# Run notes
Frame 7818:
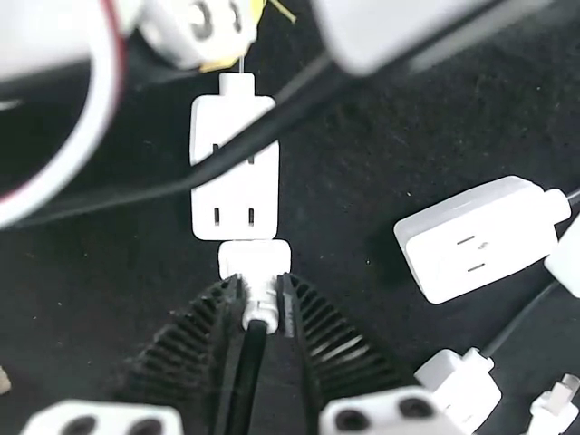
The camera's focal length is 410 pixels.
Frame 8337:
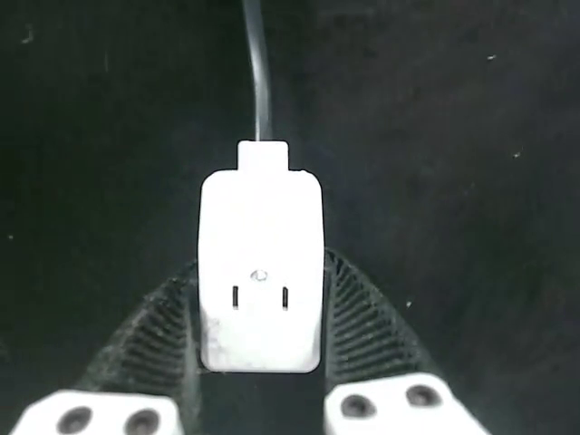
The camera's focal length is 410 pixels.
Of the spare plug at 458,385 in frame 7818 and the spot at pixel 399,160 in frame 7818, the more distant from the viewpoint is the spare plug at 458,385 in frame 7818.
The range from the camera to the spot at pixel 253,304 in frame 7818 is 125 mm.
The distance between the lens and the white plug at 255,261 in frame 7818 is 133 mm.
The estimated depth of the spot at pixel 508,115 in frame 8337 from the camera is 132 mm.
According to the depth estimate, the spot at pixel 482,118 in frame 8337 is 132 mm from the camera.
